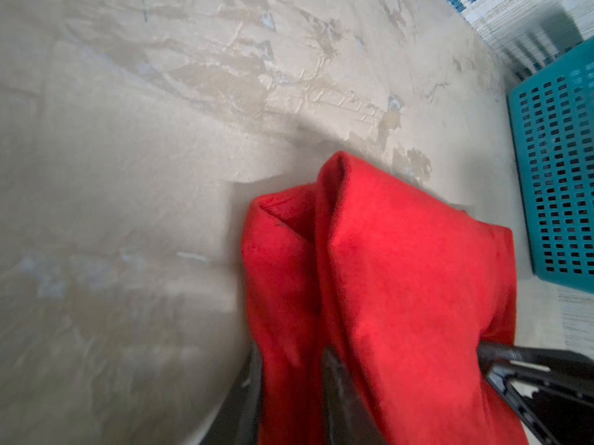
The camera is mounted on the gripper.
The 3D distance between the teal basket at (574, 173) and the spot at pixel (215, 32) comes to 0.463 meters.
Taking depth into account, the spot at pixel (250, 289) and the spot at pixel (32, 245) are 0.067 meters apart.
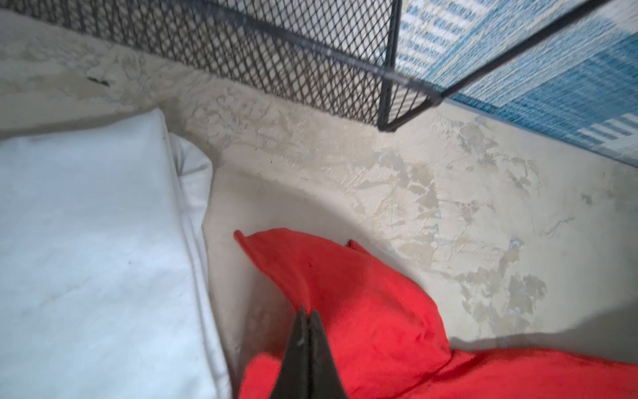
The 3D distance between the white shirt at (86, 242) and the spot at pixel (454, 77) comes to 0.367 meters.
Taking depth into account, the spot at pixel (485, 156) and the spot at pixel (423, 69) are 0.122 meters apart.
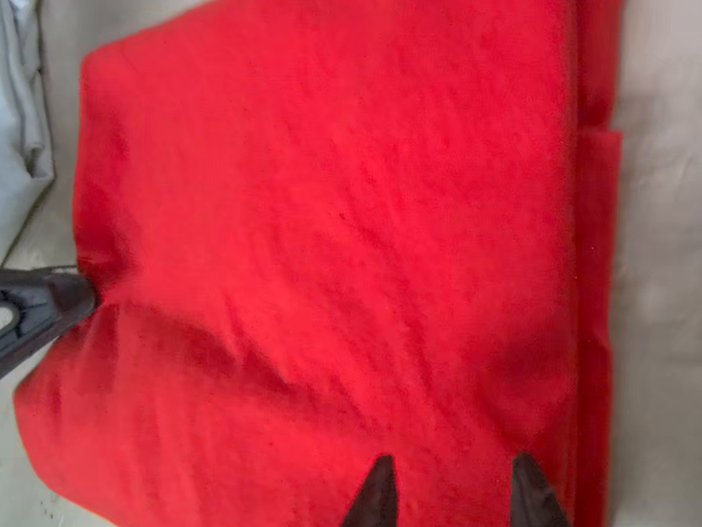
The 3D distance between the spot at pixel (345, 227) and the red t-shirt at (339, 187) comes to 0.012 meters.
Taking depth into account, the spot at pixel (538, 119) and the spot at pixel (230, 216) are 0.115 meters apart.
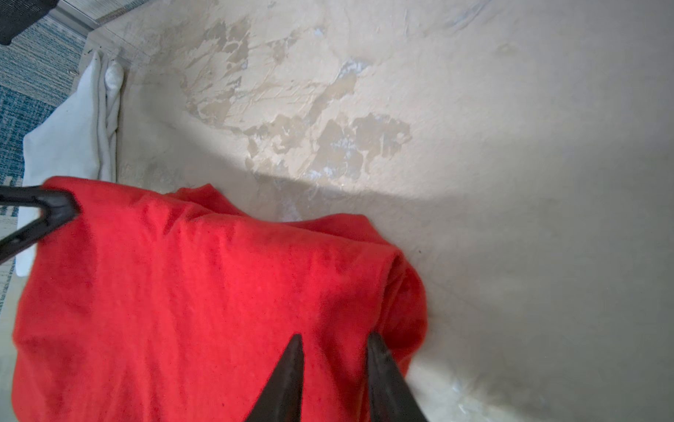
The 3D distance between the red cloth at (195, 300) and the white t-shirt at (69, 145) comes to 0.339 meters.
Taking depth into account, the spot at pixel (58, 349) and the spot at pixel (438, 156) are 0.277 meters apart.
